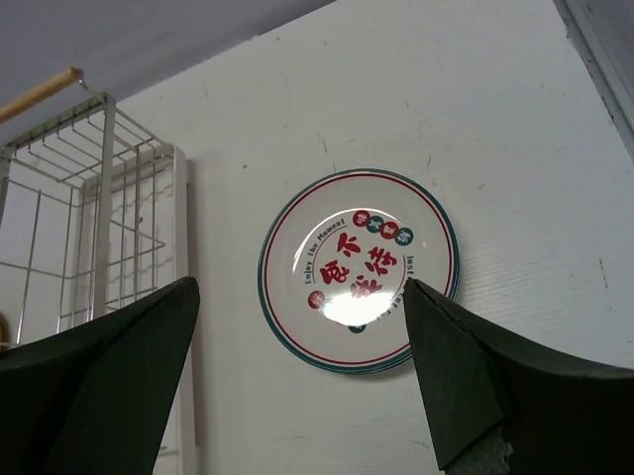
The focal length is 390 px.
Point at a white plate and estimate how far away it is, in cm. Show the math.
Position in the image: (360, 232)
Edges: (294, 354), (417, 185)
Span in the image = √((417 − 294)² + (354 − 185)²) = 209 px
True span ≈ 19.8 cm
Depth = focal length × true span / span in the image = 390 × 19.8 / 209 = 36.9 cm
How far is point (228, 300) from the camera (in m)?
0.454
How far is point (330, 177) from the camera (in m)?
0.408
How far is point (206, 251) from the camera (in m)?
0.489
